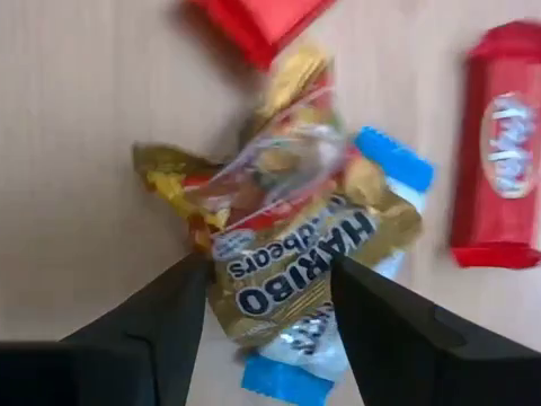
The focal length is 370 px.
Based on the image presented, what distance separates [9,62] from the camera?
10.0 centimetres

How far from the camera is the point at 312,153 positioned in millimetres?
103

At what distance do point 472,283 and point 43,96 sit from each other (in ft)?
0.55

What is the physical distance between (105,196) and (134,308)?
0.180 feet

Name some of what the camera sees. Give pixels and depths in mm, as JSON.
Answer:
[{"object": "gold gummy-bear bag", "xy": [298, 236], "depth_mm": 107}, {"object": "blue-wrapped candy", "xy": [393, 158], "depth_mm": 127}]

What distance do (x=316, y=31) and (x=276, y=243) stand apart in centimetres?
7.4

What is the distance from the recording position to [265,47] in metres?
0.11

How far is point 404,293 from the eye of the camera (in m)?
0.08

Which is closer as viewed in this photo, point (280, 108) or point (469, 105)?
point (280, 108)

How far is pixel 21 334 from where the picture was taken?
106 mm

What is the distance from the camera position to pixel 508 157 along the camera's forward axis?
13.6cm

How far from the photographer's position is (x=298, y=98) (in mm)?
106

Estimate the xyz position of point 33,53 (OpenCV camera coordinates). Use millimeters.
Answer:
(-70, -44, 102)

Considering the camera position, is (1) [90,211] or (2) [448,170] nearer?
(1) [90,211]

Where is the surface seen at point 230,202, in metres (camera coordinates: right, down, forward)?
(-0.011, 0.000, 0.102)

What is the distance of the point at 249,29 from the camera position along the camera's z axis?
0.352ft

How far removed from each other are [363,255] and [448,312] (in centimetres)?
4.1

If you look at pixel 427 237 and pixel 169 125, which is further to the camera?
pixel 427 237
